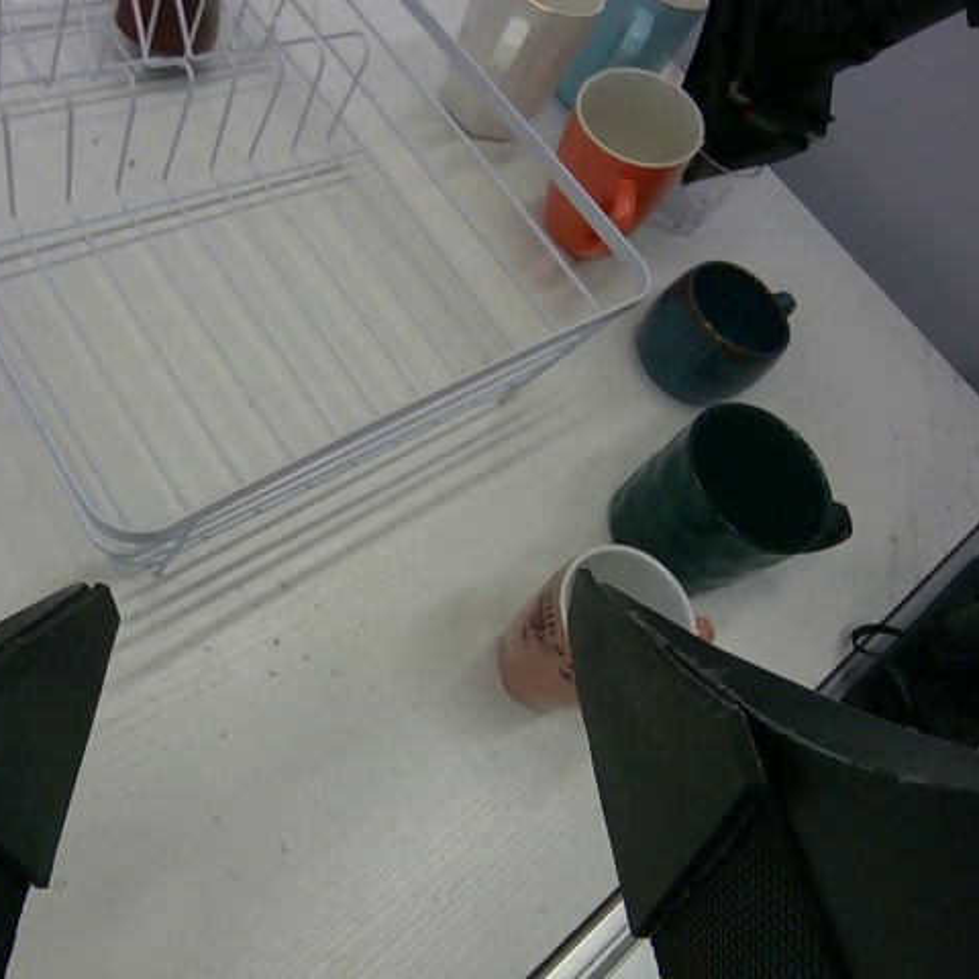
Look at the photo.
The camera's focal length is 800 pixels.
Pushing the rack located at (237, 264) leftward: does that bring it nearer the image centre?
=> no
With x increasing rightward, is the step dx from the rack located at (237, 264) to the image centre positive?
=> yes
